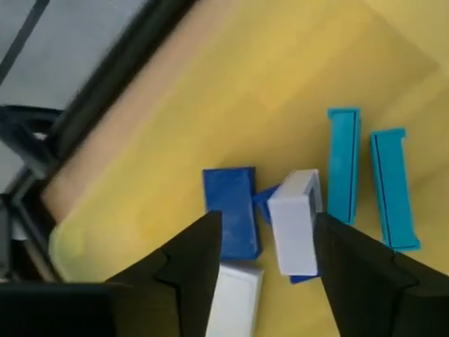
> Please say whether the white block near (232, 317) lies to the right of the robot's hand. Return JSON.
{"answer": false}
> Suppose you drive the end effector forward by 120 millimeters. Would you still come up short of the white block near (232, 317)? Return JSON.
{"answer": false}
